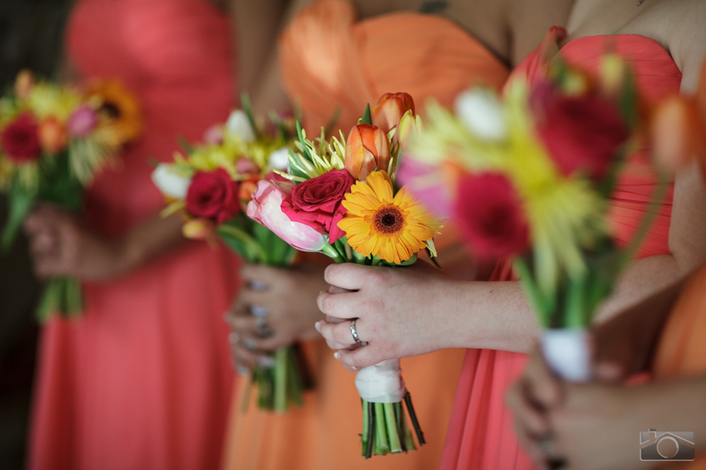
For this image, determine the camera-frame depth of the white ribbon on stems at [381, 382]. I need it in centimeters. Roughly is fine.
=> Roughly 68 cm.
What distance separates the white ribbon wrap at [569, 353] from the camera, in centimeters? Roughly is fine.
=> Roughly 45 cm.
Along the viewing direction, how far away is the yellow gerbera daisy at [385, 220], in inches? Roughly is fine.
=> Roughly 23 in.
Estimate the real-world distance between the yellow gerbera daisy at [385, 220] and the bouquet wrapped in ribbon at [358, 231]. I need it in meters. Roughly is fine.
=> Roughly 0.03 m.
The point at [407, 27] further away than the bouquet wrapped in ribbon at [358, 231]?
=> Yes.
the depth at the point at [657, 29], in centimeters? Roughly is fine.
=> Roughly 64 cm.
